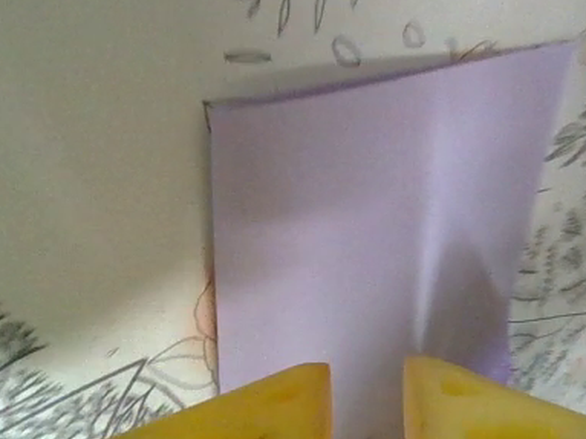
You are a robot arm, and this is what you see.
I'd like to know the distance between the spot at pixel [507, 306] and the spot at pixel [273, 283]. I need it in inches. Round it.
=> About 4 inches
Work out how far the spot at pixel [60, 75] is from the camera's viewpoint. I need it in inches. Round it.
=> About 3 inches
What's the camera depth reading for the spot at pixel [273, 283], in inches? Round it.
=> About 5 inches
